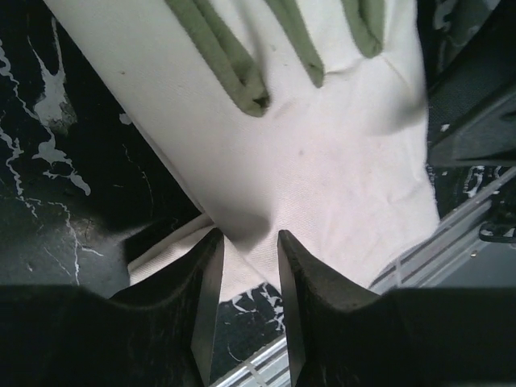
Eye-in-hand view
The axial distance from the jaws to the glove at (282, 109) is 45 mm.
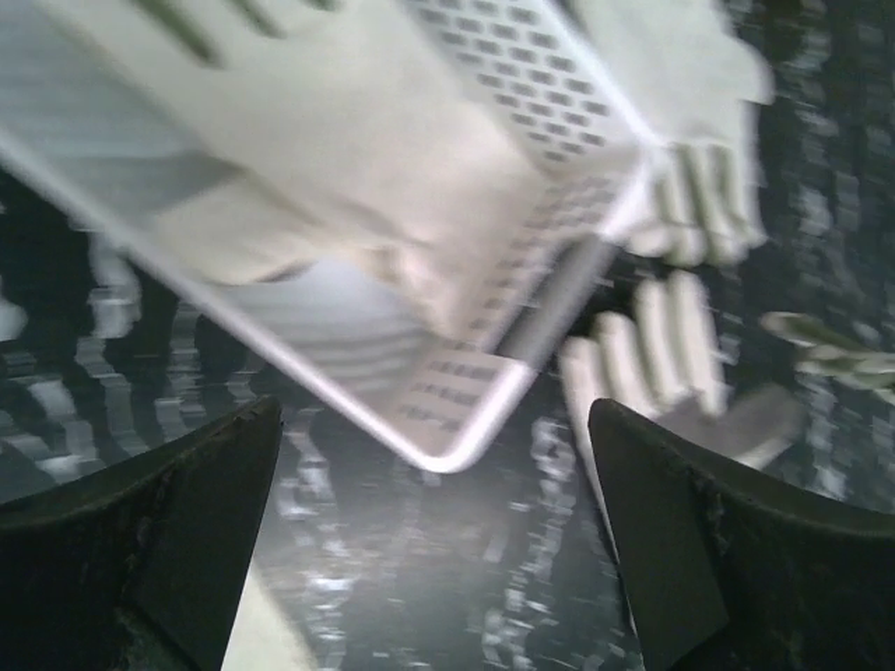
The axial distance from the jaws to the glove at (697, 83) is 327 mm.
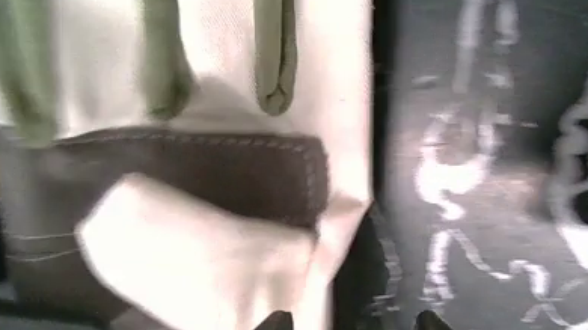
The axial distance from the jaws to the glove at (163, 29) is 77 mm.
